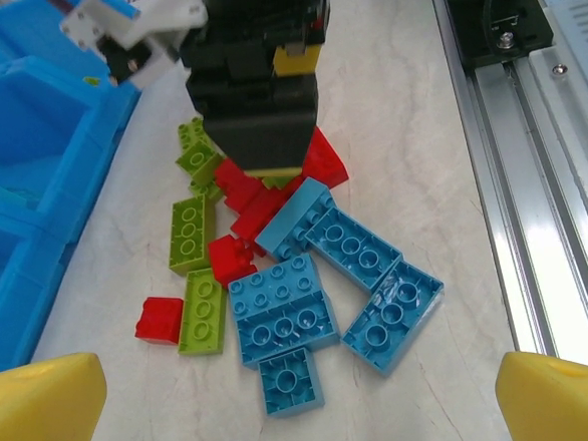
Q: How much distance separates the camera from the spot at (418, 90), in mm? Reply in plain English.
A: The depth of the spot at (418, 90) is 347 millimetres.
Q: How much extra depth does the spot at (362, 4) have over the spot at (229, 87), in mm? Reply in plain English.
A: The spot at (362, 4) sits deeper in the scene than the spot at (229, 87), by 248 millimetres.
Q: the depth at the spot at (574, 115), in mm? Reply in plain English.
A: The estimated depth of the spot at (574, 115) from the camera is 285 millimetres.
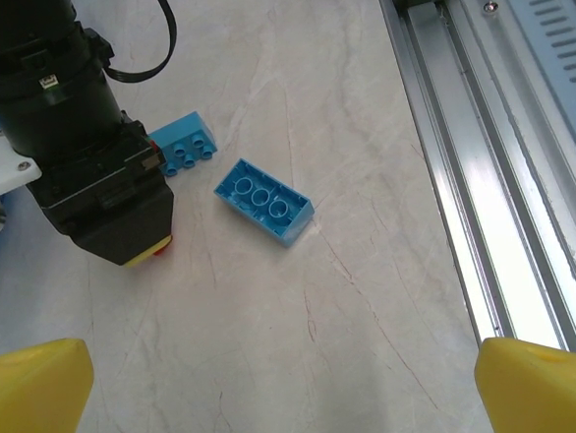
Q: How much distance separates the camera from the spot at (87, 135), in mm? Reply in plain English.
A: The depth of the spot at (87, 135) is 193 millimetres.
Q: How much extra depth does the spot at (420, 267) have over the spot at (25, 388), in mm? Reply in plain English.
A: The spot at (420, 267) sits deeper in the scene than the spot at (25, 388), by 169 millimetres.
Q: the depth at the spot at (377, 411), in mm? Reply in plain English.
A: The estimated depth of the spot at (377, 411) from the camera is 215 millimetres.
